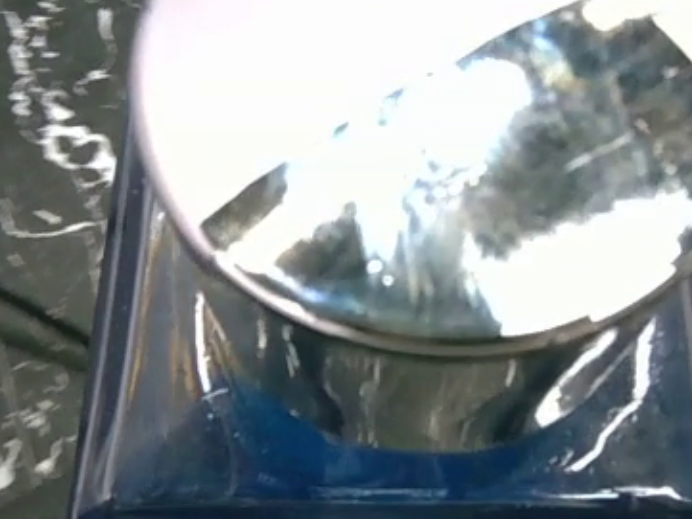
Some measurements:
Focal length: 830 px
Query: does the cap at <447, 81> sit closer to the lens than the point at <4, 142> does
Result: yep
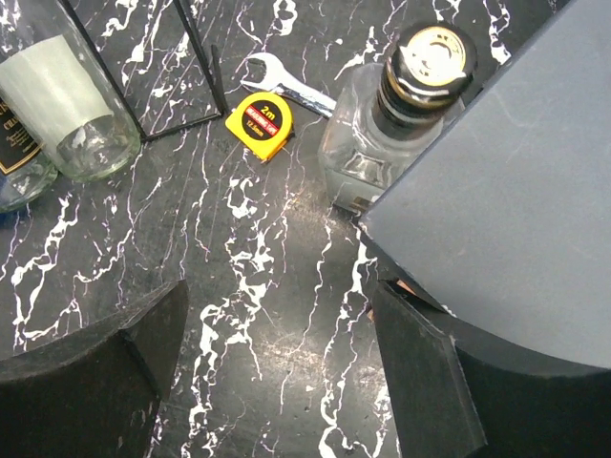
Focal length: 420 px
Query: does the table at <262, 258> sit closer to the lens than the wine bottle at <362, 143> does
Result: nope
